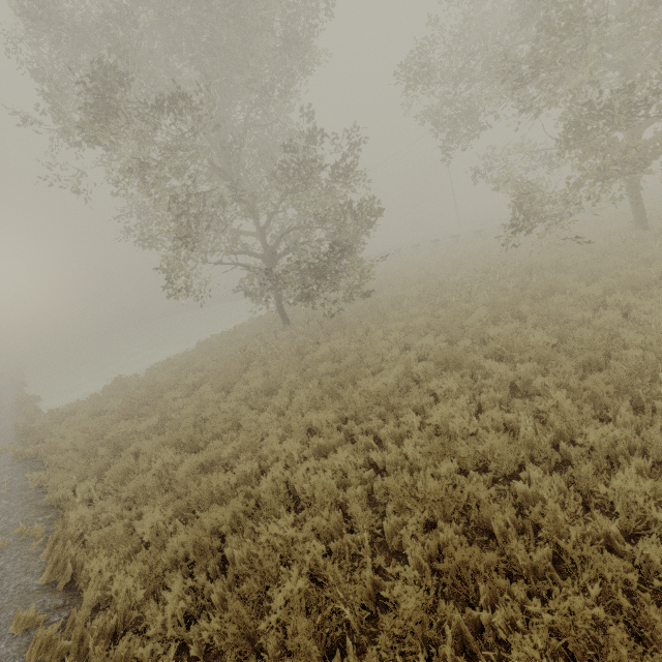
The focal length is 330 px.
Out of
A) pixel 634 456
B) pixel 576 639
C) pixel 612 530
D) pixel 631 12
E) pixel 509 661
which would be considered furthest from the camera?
pixel 631 12

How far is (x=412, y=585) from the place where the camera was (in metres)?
3.54

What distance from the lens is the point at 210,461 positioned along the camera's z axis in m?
7.51

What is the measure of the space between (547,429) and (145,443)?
917cm

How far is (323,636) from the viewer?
11.0 ft

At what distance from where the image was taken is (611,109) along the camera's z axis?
8.95m

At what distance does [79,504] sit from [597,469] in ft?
32.6

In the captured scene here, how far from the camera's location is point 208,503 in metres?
6.07

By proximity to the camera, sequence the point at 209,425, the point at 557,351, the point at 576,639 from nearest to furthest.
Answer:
the point at 576,639 → the point at 557,351 → the point at 209,425

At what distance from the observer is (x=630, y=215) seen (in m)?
17.4

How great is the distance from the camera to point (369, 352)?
10.4 meters

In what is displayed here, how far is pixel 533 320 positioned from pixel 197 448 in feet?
31.4

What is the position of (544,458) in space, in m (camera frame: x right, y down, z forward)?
(3.20, 1.91, 4.96)

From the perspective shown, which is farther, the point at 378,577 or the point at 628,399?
the point at 628,399

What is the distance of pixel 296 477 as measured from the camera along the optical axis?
5.82m

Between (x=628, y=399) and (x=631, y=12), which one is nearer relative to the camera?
(x=628, y=399)

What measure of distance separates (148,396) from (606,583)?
1407 centimetres

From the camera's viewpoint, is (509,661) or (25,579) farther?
(25,579)

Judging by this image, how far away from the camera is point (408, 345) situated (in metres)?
10.7
